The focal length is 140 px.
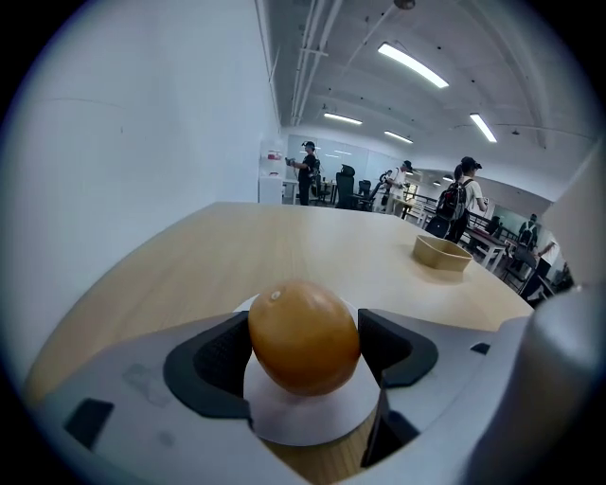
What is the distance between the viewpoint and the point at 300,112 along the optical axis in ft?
9.80

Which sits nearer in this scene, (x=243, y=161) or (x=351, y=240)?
(x=351, y=240)

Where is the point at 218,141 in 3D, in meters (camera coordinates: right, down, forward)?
(-0.414, -0.483, 0.537)

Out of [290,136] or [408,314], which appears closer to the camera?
[408,314]

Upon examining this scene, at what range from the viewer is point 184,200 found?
1.252ft

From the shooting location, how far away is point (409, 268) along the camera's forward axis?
26.1 centimetres

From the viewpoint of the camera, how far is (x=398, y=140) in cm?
403.4

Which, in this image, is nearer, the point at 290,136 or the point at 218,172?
the point at 218,172

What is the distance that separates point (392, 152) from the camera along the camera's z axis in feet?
14.02

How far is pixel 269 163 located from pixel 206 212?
1347 millimetres

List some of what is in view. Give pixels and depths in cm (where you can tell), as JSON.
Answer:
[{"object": "smooth round orange-coloured fruit", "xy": [303, 336], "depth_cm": 6.0}, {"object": "small white plate", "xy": [312, 418]}]

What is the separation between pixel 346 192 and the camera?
80.19 inches

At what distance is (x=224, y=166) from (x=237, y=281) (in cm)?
75.6

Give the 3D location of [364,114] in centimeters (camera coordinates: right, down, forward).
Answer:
(192.3, -420.2, 353.7)

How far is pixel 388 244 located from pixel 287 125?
5.22 metres

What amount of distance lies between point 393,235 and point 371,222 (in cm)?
14.1

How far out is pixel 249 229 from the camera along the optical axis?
353 mm

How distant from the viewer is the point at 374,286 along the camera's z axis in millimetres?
205
